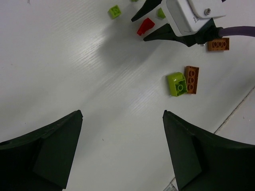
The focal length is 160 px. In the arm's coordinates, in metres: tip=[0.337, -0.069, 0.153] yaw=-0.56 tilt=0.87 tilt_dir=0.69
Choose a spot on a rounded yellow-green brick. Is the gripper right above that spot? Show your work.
Rounded yellow-green brick: pixel (177, 83)
Spot straight below the gripper: (96, 101)
Offset right in the picture ~ 0.175 m
Offset up in the picture ~ 0.032 m
Picture right, in the arm's axes = (cos(yaw), sin(yaw)) = (cos(-0.56), sin(-0.56)) = (0.847, -0.531)
Picture up, in the arm's axes = (-sin(yaw), cos(yaw)) = (0.531, 0.847)
Move = offset right * picture right + offset up * picture up = 0.175 * (0.847, -0.531) + 0.032 * (0.531, 0.847) = (0.165, -0.066) m
Goal = tip + move = (0.337, -0.069) + (0.165, -0.066) = (0.502, -0.135) m
Length of the move = sqrt(0.165**2 + (-0.066)**2) = 0.178 m
Lined up (within 0.02 m)? 0.178 >= 0.02, so no
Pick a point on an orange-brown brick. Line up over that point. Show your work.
Orange-brown brick: pixel (192, 79)
Spot straight below the gripper: (96, 101)
Offset right in the picture ~ 0.223 m
Offset up in the picture ~ 0.042 m
Picture right, in the arm's axes = (cos(yaw), sin(yaw)) = (cos(-0.56), sin(-0.56)) = (0.847, -0.531)
Picture up, in the arm's axes = (-sin(yaw), cos(yaw)) = (0.531, 0.847)
Move = offset right * picture right + offset up * picture up = 0.223 * (0.847, -0.531) + 0.042 * (0.531, 0.847) = (0.211, -0.083) m
Goal = tip + move = (0.337, -0.069) + (0.211, -0.083) = (0.548, -0.152) m
Length of the move = sqrt(0.211**2 + (-0.083)**2) = 0.227 m
Already lined up (within 0.02 m)? 0.227 >= 0.02, so no
